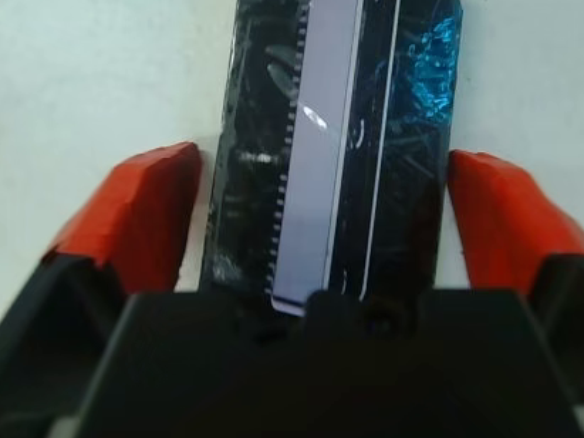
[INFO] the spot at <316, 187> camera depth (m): 0.098
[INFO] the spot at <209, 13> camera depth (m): 0.118
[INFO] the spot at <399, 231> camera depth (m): 0.099
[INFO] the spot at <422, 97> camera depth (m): 0.098
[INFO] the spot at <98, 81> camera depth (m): 0.117
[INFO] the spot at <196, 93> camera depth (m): 0.118
